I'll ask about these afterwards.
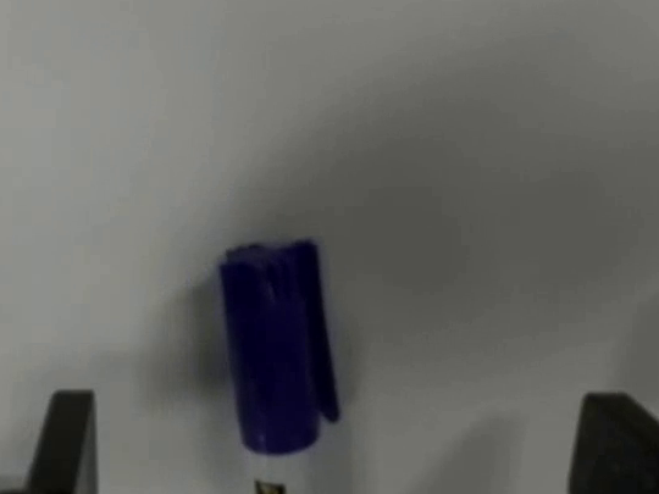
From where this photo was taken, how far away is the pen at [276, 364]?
Roughly 16.4 cm
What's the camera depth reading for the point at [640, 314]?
Roughly 18.3 cm
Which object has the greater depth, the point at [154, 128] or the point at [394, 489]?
The point at [394, 489]
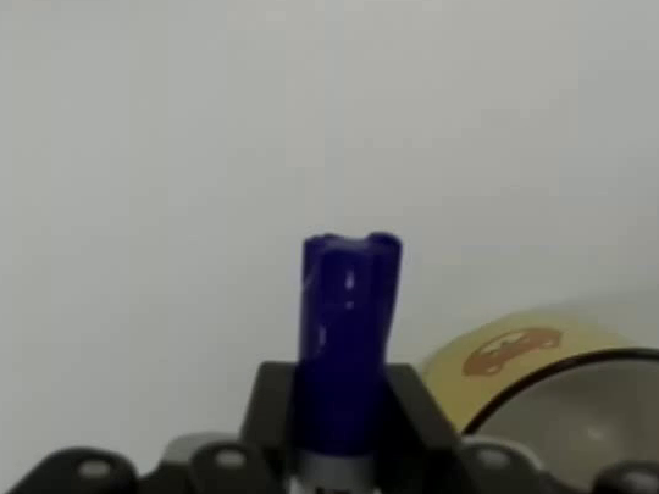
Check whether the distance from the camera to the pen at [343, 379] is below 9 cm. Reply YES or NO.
NO
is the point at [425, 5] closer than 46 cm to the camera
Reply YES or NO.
YES
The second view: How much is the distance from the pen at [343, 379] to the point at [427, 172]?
Roughly 16.9 cm
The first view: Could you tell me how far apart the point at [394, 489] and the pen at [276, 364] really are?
Roughly 4.5 cm
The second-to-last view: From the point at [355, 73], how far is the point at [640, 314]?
Roughly 7.3 cm
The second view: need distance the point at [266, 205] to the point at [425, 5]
Roughly 8.2 cm
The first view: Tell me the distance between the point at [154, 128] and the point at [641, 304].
Roughly 9.8 cm
